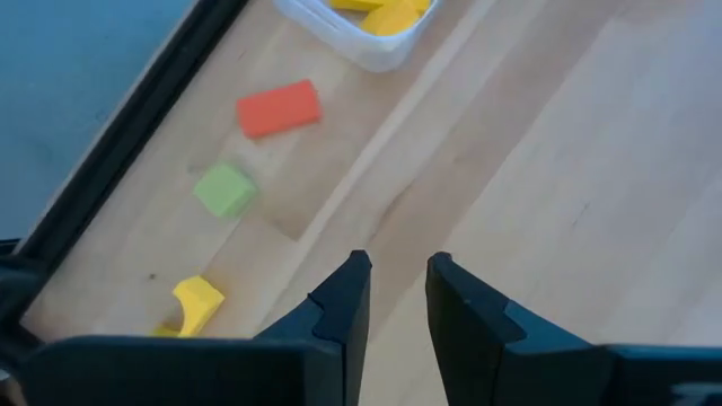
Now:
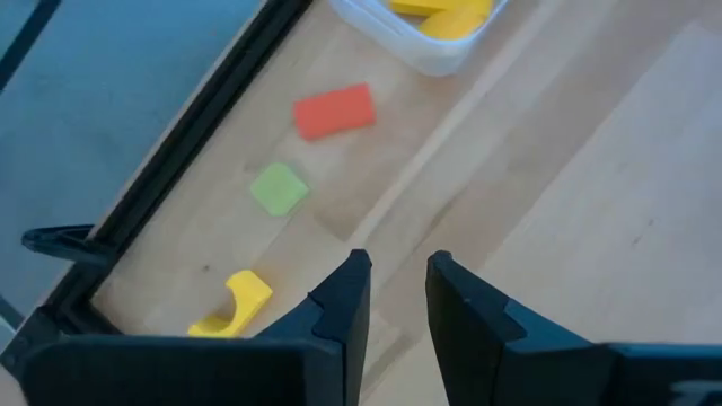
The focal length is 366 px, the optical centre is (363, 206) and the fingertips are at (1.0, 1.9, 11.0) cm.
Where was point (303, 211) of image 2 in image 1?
[252, 212]
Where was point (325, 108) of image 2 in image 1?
[269, 106]
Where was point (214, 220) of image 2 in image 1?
[158, 226]
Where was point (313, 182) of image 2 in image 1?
[260, 182]
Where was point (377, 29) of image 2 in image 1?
[318, 26]
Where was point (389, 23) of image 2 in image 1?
[329, 19]
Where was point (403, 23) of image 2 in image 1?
[342, 19]
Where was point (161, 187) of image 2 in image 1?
[98, 193]
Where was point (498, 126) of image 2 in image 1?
[442, 121]
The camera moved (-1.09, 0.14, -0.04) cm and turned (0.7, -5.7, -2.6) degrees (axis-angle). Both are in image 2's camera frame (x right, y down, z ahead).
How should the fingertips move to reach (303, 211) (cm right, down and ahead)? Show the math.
Match in image 1: (252, 212)
Lens distortion: small
Without the rotation = (252, 212) rotated by (-0.7, 5.7, 2.6) degrees = (290, 212)
Shift in x = 290 - 303 = -13 px
Pixels from centre = 290 - 363 = -73 px
Depth = (focal length × move right - pixels from centre × move ahead) / shift = (366 × (-1.09) - (-73) × (-0.04)) / (-13) = (-398.94 - 2.92) / (-13) = -401.86 / (-13) = 30.9 cm
Right of the camera = (x - centre x) × depth / focal length = (303 - 363) × 30.9 / 366 = -5.1 cm
Down from the camera = (y - centre y) × depth / focal length = (211 - 206) × 30.9 / 366 = 0.4 cm
From the fingertips = (right, down, depth) - fingertips = (-5.1, 0.4, 30.9) - (1.0, 1.9, 11.0) = (-6.1, -1.5, 19.9) cm
Would the fingertips close on that exact spot? no
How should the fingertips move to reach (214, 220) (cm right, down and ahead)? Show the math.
Match in image 1: (158, 226)
Lens distortion: small, but there's too little parallax to triangulate reliably
Depth by eye ≈ 30.9 cm
Right of the camera = (x - centre x) × depth / focal length = (214 - 363) × 30.9 / 366 = -12.6 cm
Down from the camera = (y - centre y) × depth / focal length = (220 - 206) × 30.9 / 366 = 1.2 cm
From the fingertips = (right, down, depth) - fingertips = (-12.6, 1.2, 30.9) - (1.0, 1.9, 11.0) = (-13.6, -0.7, 19.9) cm
Would the fingertips close on that exact spot? no
